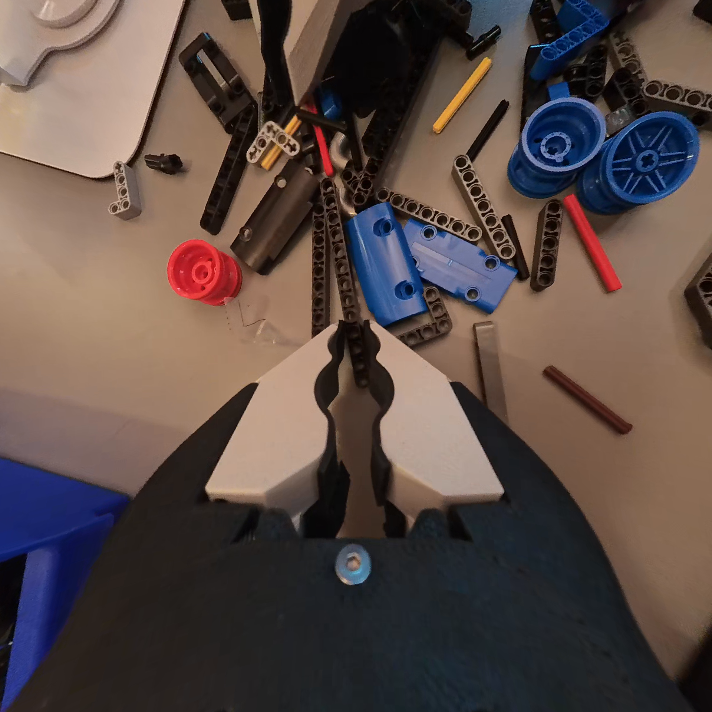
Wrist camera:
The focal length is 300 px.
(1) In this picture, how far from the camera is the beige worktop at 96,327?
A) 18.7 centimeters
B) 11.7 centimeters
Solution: A) 18.7 centimeters
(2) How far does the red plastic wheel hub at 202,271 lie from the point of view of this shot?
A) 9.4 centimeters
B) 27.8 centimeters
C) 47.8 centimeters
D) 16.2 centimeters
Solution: D) 16.2 centimeters
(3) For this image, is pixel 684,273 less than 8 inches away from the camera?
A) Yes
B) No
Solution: A) Yes
